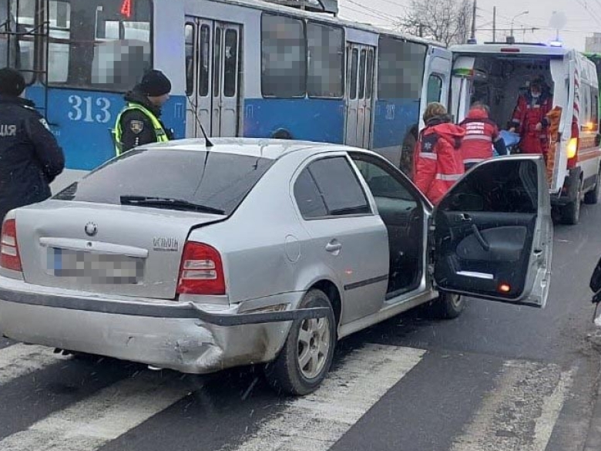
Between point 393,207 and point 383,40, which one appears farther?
point 383,40

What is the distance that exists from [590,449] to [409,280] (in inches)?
87.8

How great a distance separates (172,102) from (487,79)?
22.0 ft

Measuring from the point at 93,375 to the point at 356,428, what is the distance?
1.74 metres

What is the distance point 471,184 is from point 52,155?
2973mm

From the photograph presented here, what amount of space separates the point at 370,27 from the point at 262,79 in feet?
15.6

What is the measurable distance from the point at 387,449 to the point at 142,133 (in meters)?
4.50

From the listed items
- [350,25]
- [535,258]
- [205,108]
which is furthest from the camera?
[350,25]

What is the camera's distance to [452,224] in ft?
23.5

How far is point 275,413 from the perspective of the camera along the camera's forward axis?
5.56 metres

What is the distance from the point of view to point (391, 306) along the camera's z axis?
22.7ft

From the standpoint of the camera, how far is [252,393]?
19.3 feet

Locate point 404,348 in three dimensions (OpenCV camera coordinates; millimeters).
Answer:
(724, 858, 7171)

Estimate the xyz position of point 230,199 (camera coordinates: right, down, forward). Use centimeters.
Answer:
(-39, -15, 564)

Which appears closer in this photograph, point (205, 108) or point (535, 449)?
point (535, 449)

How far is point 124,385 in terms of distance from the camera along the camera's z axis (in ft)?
19.6

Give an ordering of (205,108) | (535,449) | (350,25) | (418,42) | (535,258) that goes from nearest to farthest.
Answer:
(535,449)
(535,258)
(205,108)
(350,25)
(418,42)

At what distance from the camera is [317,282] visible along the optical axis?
5893 mm

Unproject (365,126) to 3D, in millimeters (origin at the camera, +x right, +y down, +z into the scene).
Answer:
(1133, -1735, 17838)

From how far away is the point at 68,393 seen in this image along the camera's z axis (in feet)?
18.9

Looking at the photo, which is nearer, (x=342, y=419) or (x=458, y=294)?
(x=342, y=419)

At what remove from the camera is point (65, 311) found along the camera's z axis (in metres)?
5.32

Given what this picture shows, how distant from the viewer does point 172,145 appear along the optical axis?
6547 mm
